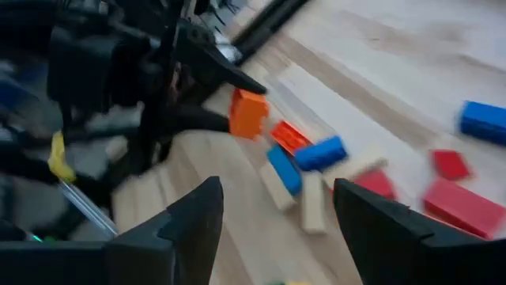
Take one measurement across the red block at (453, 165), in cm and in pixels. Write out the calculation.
True size ≈ 3.1 cm
Edges: (435, 165), (466, 165)
Apparent size = 466 - 435 = 31 px
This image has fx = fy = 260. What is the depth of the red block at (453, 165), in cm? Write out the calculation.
Distance from the camera = focal length * true size / apparent size = 260 * 3.1 / 31 = 26.0 cm
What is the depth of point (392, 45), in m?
0.383
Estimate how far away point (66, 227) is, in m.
0.612
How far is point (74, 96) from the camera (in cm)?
16.1
